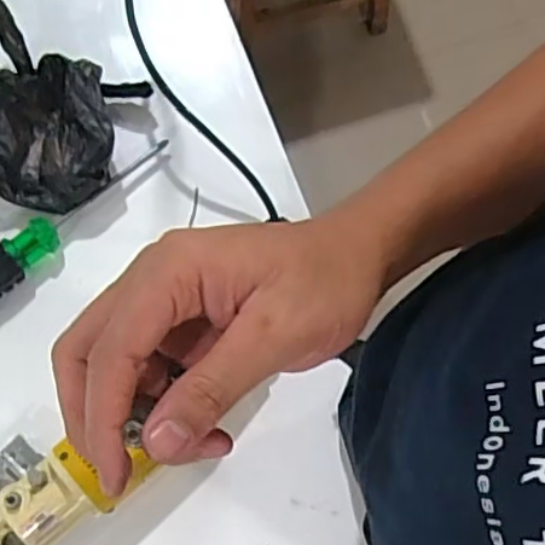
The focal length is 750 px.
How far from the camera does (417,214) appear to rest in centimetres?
33.4

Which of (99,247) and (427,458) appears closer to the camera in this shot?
(427,458)

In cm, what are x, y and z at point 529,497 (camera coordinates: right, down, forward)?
(9.3, 8.2, 27.7)

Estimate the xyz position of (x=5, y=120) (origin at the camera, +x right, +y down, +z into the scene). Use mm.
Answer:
(-211, -119, 588)

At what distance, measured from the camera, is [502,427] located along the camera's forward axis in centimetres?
30.6

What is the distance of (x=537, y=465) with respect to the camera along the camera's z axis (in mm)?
282

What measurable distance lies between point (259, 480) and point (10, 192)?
297 mm

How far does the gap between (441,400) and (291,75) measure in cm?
134.4

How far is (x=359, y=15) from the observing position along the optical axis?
1.546m

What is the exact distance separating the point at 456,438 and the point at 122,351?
0.152 m

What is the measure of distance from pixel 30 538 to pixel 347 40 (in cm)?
132.8

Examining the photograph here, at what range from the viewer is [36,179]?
59.6cm

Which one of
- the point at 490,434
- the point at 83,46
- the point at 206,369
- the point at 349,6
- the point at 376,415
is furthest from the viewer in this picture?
the point at 349,6

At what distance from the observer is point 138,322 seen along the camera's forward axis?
0.919 feet

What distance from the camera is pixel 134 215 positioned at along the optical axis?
2.006ft

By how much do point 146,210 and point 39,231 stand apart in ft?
0.295

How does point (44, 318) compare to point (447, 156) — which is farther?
point (44, 318)

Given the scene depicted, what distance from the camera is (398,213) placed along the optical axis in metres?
0.333

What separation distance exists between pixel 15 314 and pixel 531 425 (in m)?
0.412

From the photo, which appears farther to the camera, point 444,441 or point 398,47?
point 398,47

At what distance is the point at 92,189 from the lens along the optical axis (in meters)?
0.582

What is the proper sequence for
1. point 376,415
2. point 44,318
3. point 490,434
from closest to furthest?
point 490,434 → point 376,415 → point 44,318

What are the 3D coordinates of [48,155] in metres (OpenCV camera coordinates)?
(-0.180, -0.094, 0.599)
